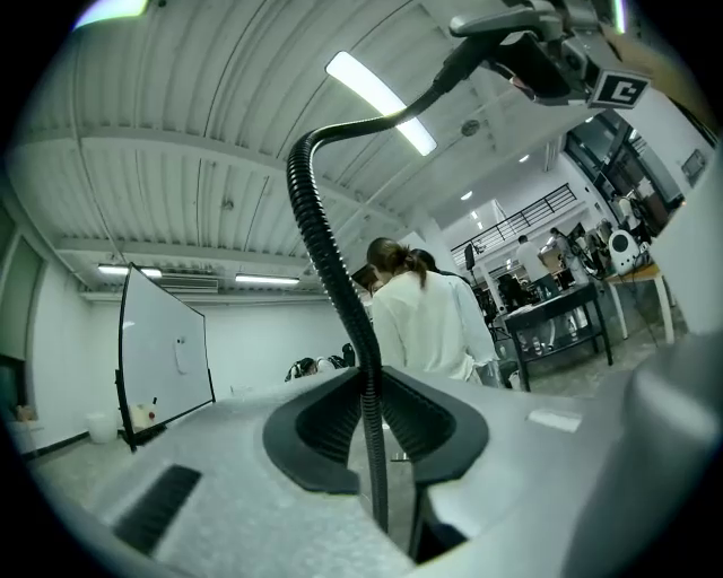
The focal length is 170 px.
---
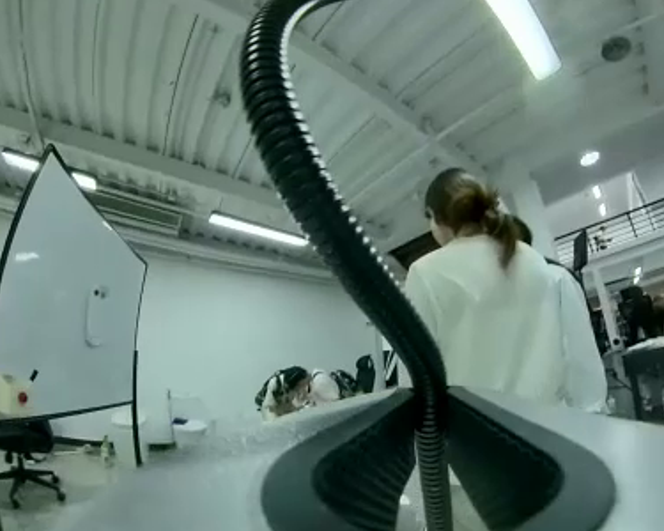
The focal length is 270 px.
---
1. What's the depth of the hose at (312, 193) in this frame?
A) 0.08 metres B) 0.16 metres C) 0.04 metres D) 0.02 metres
A
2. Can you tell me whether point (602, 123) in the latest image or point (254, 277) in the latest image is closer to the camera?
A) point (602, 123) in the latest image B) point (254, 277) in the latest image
A
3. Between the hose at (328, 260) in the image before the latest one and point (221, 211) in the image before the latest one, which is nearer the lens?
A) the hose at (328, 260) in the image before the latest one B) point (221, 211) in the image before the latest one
A
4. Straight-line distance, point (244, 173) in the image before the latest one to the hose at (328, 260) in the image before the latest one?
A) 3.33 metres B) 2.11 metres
B
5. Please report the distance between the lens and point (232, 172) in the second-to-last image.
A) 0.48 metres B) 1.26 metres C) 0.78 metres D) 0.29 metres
B
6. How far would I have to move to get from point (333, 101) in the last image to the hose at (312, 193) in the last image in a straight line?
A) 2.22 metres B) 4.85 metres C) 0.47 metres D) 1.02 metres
A
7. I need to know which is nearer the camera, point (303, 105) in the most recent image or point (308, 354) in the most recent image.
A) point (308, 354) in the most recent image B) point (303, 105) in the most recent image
B
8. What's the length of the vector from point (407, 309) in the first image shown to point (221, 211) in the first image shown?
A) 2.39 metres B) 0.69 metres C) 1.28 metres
A
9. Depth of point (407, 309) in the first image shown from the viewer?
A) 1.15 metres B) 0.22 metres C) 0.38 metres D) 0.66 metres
D
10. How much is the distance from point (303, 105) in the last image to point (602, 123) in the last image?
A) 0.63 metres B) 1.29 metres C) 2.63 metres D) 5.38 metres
C
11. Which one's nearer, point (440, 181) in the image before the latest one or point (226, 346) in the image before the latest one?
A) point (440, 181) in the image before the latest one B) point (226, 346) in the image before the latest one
A
